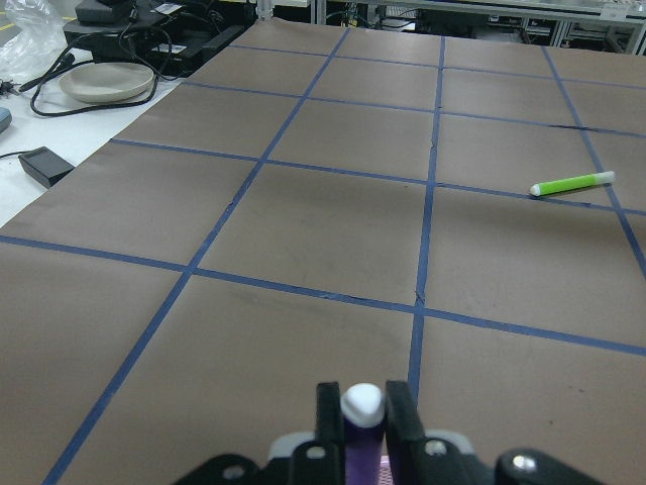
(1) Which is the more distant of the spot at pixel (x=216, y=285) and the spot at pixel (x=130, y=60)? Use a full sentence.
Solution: Of the spot at pixel (x=216, y=285) and the spot at pixel (x=130, y=60), the more distant from the viewpoint is the spot at pixel (x=130, y=60).
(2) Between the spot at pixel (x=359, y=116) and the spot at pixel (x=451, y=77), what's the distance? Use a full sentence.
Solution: The vector from the spot at pixel (x=359, y=116) to the spot at pixel (x=451, y=77) has a length of 11.2 inches.
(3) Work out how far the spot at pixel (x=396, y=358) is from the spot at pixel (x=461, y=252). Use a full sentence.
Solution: As the crow flies, the spot at pixel (x=396, y=358) to the spot at pixel (x=461, y=252) is 6.8 inches.
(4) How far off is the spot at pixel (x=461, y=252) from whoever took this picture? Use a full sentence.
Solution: Judging by eye, the spot at pixel (x=461, y=252) is 20.7 inches from the camera.
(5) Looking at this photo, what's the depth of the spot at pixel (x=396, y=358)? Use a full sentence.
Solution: The spot at pixel (x=396, y=358) has a depth from the camera of 16.2 inches.
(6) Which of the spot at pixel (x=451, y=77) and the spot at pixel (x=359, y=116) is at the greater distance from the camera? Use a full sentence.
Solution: Of the spot at pixel (x=451, y=77) and the spot at pixel (x=359, y=116), the one with the larger depth is the spot at pixel (x=451, y=77).
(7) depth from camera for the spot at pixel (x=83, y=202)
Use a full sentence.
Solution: The depth of the spot at pixel (x=83, y=202) is 22.7 inches.
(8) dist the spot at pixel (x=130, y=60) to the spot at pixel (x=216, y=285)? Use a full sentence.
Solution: distance from the spot at pixel (x=130, y=60) to the spot at pixel (x=216, y=285) is roughly 31.8 inches
